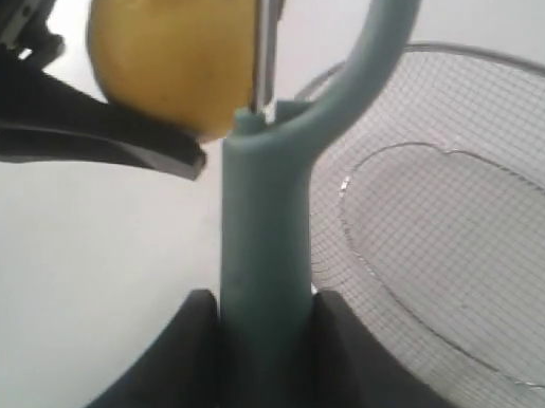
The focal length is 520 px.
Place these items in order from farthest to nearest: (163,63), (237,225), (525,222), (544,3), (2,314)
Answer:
1. (544,3)
2. (2,314)
3. (525,222)
4. (163,63)
5. (237,225)

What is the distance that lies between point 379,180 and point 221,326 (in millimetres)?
309

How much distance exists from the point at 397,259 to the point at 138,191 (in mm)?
216

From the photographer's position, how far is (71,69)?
1.678 ft

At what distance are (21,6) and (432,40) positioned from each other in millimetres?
363

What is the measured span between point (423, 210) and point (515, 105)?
0.10 m

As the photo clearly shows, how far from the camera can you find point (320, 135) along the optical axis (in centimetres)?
10.1

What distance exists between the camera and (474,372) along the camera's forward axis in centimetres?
33.1

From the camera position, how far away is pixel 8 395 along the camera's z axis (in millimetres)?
375

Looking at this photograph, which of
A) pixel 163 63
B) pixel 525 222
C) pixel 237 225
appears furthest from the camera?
pixel 525 222

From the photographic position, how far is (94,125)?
14.9 cm

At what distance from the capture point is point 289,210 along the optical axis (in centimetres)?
10.2

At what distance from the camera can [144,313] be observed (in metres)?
0.39

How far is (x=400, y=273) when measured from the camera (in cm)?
36.5

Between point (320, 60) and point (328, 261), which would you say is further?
point (320, 60)

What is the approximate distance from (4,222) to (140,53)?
1.205 feet

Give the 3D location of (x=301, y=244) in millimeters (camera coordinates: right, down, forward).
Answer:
(6, 8, 105)

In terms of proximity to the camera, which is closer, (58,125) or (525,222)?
(58,125)

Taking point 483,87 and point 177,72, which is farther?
point 483,87

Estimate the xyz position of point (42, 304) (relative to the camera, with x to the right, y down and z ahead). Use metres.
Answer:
(-0.177, 0.078, 0.402)

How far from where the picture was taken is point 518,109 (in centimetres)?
36.9

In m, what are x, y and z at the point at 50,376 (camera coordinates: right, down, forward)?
(-0.159, 0.124, 0.376)
